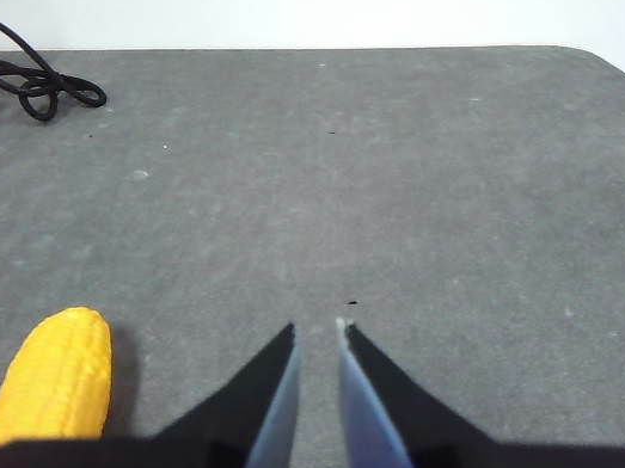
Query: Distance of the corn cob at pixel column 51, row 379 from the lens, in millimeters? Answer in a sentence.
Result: The camera sees the corn cob at pixel column 51, row 379 at a depth of 216 millimeters.
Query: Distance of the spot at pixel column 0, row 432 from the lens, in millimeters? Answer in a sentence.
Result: The camera sees the spot at pixel column 0, row 432 at a depth of 193 millimeters.
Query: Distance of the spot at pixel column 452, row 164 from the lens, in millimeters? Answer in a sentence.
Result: The camera sees the spot at pixel column 452, row 164 at a depth of 455 millimeters.
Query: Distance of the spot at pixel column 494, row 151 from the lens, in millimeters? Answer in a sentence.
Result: The camera sees the spot at pixel column 494, row 151 at a depth of 475 millimeters.
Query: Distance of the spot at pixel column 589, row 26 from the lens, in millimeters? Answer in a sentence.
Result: The camera sees the spot at pixel column 589, row 26 at a depth of 724 millimeters.
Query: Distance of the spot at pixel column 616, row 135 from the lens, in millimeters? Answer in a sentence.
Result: The camera sees the spot at pixel column 616, row 135 at a depth of 503 millimeters.
